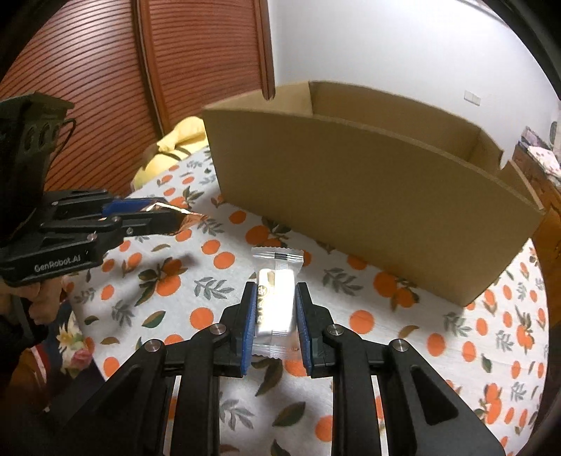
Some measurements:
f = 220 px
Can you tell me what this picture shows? A black gripper reaches over a patterned table holding a small wrapped packet and a big open box, while a hand on the left holds another black device.
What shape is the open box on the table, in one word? Rectangular
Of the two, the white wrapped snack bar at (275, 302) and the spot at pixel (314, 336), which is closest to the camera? The spot at pixel (314, 336)
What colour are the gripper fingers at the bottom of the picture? Black
